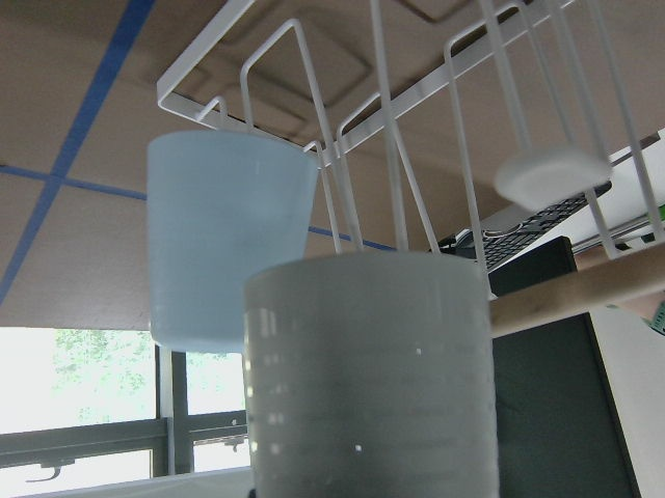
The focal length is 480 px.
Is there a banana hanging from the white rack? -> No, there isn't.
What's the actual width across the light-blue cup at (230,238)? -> Roughly 6.4 cm.
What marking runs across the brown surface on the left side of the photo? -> Crossing blue lines
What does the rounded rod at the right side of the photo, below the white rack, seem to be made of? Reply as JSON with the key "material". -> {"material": "wood"}
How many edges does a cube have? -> A cube has twelve edges.
